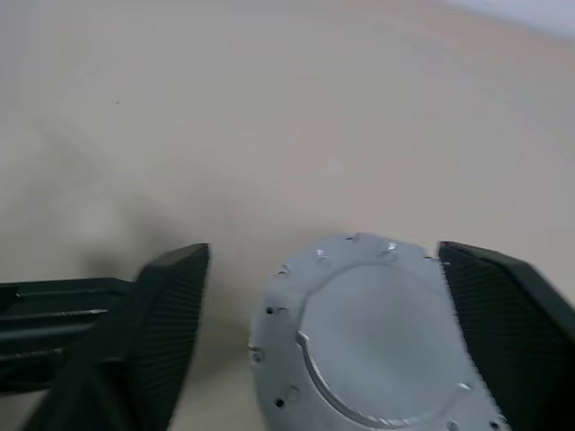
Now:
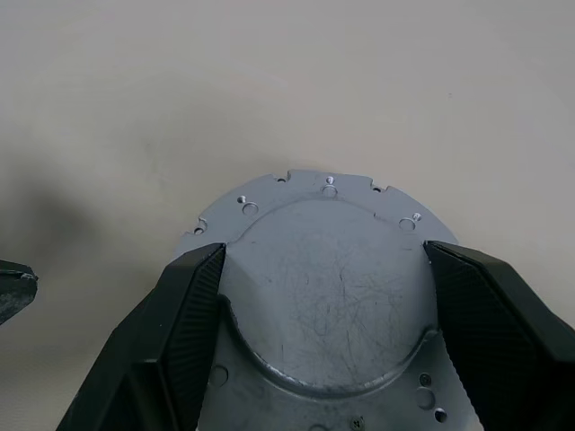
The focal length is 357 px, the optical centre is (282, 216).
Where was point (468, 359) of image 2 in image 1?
on the gripper
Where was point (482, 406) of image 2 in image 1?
on the gripper
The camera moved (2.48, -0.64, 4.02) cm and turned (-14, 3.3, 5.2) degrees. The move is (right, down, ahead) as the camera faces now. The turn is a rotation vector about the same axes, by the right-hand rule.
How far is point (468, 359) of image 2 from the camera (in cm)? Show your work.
Same point in image 1: it moves with the camera, so can't triangulate
Depth by eye ≈ 7.5 cm
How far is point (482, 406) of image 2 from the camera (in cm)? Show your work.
Same point in image 1: it moves with the camera, so can't triangulate
Depth by eye ≈ 7.0 cm
